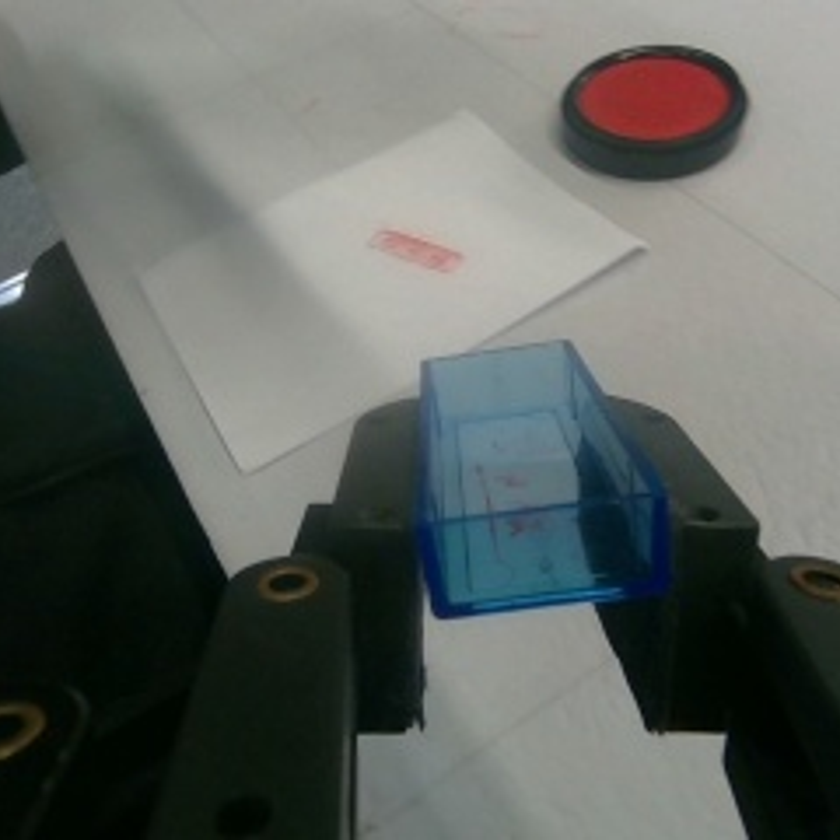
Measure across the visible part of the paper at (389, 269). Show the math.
Actual span: about 14.7 cm
Opposite edges: (191, 374), (550, 184)
Span in the image = sqrt((550 - 191)^2 + (374 - 184)^2) = 406 px
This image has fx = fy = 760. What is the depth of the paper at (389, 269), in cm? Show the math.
Depth = focal length * actual span / span in the image = 760 * 14.7 / 406 = 27.5 cm
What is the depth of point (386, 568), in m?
0.078
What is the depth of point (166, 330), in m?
0.265
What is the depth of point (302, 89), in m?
0.343
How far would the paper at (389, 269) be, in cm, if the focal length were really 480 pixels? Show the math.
Depth = focal length * actual span / span in the image = 480 * 14.7 / 406 = 17.4 cm
